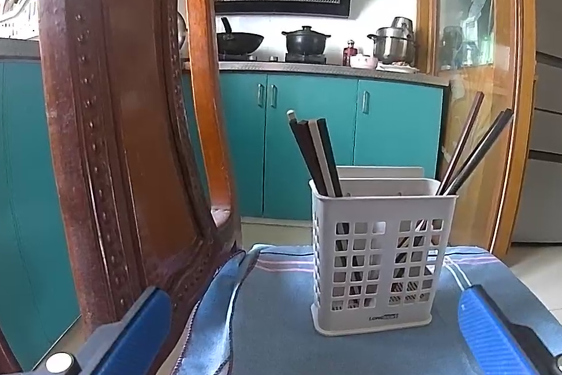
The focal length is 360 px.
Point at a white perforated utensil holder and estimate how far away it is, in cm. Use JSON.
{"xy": [379, 240], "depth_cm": 33.6}
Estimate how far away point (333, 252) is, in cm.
33.5
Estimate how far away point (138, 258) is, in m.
0.222
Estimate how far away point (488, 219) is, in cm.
116.2
